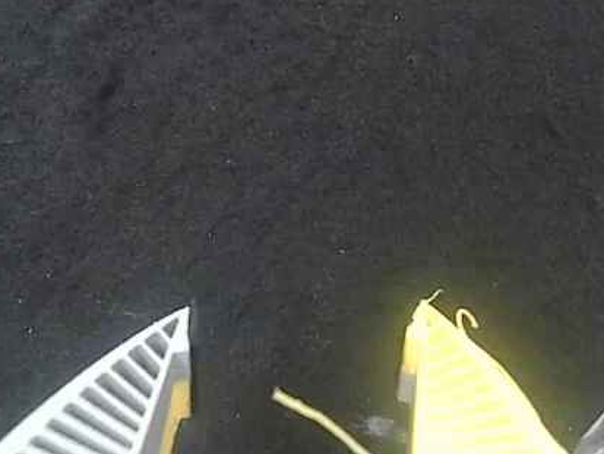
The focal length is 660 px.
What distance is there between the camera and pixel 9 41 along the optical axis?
0.642 ft

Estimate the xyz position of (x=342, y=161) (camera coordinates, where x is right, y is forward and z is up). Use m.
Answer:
(0.013, 0.208, 0.020)

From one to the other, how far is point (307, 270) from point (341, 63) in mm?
70

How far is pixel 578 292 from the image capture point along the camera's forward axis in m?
0.212

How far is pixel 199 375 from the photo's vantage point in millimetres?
180

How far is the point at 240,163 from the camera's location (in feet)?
0.657

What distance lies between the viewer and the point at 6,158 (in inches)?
7.29

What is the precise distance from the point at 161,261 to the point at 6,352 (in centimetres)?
4.7

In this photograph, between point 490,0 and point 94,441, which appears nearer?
point 94,441

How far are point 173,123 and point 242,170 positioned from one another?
0.025 metres

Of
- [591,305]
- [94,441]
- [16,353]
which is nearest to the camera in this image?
[94,441]

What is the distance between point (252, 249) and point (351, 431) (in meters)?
0.058

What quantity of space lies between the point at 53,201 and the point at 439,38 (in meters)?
0.137

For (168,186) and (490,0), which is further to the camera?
(490,0)

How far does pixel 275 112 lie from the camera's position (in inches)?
8.18

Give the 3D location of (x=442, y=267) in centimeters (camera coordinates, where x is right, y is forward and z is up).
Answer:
(4.3, 20.5, -1.2)

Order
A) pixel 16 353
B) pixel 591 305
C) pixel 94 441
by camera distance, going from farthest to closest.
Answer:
1. pixel 591 305
2. pixel 16 353
3. pixel 94 441

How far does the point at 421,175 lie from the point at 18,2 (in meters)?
0.135

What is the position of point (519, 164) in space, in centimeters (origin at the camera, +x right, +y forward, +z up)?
(7.1, 22.2, 2.0)

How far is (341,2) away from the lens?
0.225 m

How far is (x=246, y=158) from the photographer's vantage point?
201 millimetres

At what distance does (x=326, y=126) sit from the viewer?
210 millimetres

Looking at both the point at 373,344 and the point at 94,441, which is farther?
the point at 373,344
